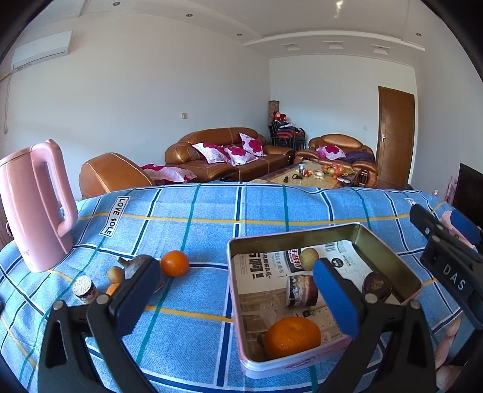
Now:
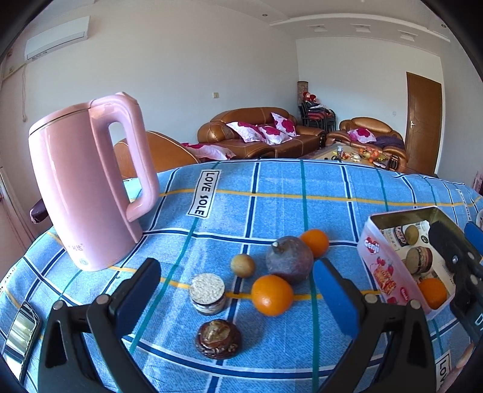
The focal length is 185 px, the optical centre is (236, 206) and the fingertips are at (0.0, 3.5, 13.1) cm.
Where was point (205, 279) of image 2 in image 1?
[83, 279]
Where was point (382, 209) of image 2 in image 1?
[279, 230]
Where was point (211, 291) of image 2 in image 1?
[83, 288]
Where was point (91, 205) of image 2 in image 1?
[33, 222]
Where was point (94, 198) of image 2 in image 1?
[36, 218]
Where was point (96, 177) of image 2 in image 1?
[36, 202]
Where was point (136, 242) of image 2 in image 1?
[66, 253]
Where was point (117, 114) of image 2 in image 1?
[46, 157]
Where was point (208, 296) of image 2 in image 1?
[81, 290]
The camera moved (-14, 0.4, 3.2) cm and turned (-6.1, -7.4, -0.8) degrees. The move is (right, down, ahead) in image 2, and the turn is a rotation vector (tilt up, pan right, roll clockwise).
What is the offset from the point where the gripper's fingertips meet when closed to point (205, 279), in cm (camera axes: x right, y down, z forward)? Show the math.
In image 1: (83, 279)
Lens distortion: too large to triangulate
Estimated depth ≈ 15.5 cm
Right of the camera ≈ -2.8 cm
Down from the camera ≈ 6.5 cm
Offset = (right, down, depth) - fingertips = (-2.8, 6.5, 15.5) - (0.0, 3.5, 13.1) = (-2.8, 3.0, 2.4) cm
Would closing now pinch that exact spot? no
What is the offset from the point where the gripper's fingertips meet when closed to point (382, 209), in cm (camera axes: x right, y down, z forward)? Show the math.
In image 1: (279, 230)
Lens distortion: too large to triangulate
Estimated depth ≈ 23.4 cm
Right of the camera ≈ 23.9 cm
Down from the camera ≈ 0.5 cm
Offset = (right, down, depth) - fingertips = (23.9, 0.5, 23.4) - (0.0, 3.5, 13.1) = (23.9, -3.0, 10.3) cm
Would closing now pinch that exact spot? no
